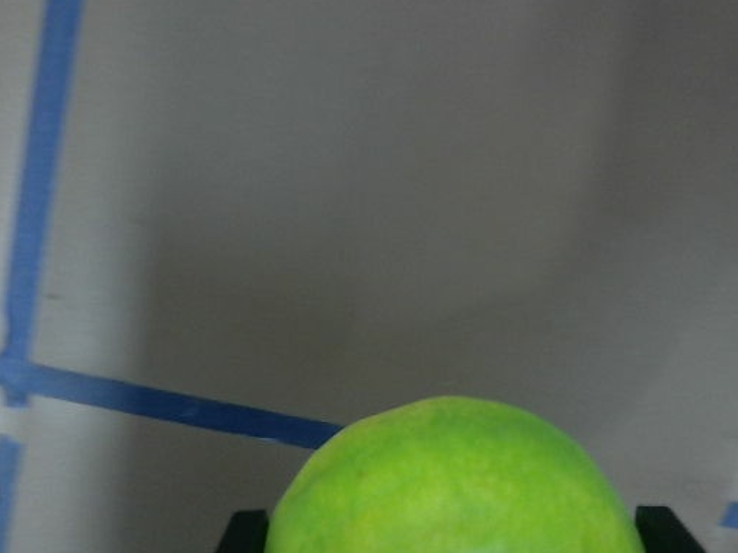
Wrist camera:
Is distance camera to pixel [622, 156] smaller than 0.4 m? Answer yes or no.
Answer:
yes
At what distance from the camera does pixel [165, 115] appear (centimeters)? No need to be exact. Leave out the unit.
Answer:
19
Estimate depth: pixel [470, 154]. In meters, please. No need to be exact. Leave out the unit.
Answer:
0.20
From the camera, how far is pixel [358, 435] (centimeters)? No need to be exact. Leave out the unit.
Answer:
14
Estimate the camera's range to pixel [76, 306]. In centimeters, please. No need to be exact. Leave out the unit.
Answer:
21
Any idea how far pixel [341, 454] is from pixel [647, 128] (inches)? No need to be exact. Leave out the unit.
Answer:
5
